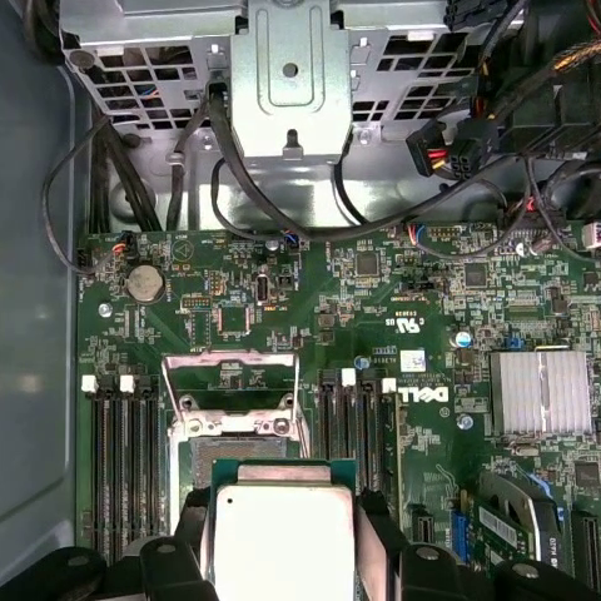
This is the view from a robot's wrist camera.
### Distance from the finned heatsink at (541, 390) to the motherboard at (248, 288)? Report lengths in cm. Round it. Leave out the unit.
16

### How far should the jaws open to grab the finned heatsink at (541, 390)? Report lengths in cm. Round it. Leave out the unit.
5

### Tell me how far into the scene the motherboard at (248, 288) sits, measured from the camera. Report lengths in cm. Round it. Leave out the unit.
28

